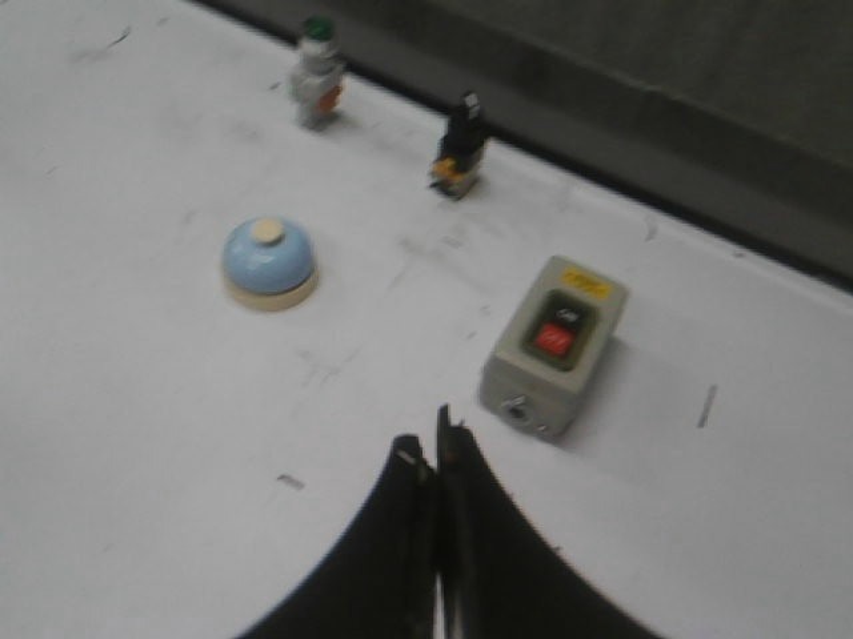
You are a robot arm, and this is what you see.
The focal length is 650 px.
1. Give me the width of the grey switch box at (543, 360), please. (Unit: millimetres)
53 mm
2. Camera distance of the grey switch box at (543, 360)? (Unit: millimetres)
360 mm
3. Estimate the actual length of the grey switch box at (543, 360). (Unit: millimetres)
110 mm
